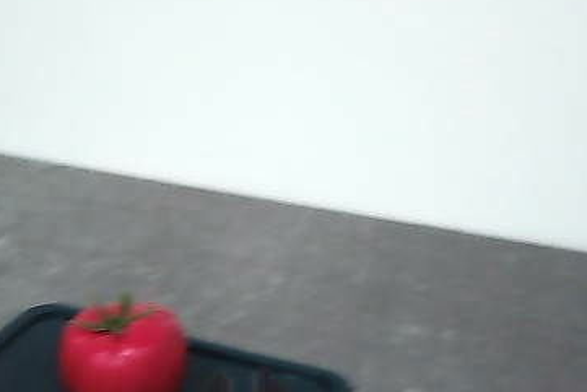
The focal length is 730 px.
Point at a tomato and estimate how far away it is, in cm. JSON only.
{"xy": [122, 352], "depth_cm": 45.0}
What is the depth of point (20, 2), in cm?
81.2
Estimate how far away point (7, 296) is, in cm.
61.8
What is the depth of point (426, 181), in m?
0.73
